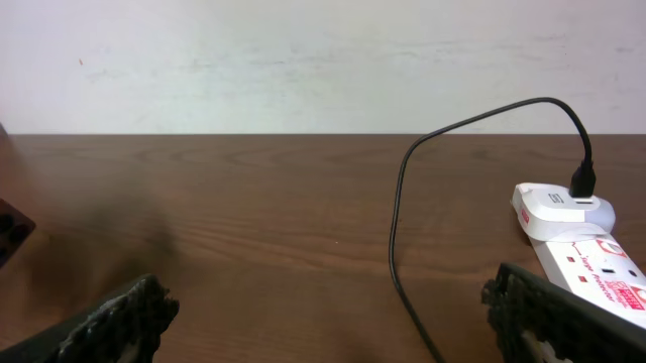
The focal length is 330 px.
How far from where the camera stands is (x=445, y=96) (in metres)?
0.560

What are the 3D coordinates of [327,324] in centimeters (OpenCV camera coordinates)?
(0.6, 12.2, 27.5)

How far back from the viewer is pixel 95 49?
0.650 metres

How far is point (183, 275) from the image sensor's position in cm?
34.3

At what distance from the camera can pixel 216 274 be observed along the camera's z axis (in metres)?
0.339

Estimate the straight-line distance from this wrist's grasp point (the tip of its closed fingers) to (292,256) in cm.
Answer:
26.1

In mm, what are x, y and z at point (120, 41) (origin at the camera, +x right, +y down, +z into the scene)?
(-387, -268, 629)

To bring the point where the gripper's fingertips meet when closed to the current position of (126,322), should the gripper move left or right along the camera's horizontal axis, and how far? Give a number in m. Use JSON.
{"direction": "left", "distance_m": 0.047}

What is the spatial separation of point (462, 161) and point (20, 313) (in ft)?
1.831

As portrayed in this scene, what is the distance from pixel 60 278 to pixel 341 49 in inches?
19.83

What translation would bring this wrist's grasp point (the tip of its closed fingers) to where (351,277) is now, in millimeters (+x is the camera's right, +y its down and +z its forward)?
(31, 60, 221)

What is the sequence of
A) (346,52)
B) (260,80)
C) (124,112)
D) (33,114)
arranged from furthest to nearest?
(33,114), (124,112), (260,80), (346,52)

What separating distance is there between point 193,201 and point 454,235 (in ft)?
1.142

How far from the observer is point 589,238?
29.9 centimetres

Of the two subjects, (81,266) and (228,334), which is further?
(81,266)

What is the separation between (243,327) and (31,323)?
213 mm

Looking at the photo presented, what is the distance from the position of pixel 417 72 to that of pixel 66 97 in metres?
0.753

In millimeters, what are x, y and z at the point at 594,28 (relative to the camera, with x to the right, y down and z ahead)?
(393, -217, 466)

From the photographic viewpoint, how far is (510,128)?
0.562 meters

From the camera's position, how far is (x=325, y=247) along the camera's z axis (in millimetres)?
357

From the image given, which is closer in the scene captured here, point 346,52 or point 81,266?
point 81,266

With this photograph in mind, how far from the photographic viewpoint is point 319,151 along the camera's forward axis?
22.27 inches

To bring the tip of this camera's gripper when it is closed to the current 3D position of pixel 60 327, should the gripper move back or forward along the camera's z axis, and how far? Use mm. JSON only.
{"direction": "back", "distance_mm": 27}

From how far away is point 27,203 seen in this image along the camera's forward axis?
1.707 ft

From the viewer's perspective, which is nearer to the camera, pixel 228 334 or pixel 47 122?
pixel 228 334

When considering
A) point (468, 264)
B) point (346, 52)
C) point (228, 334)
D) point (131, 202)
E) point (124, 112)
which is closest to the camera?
point (228, 334)

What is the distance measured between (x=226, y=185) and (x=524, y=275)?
461 millimetres
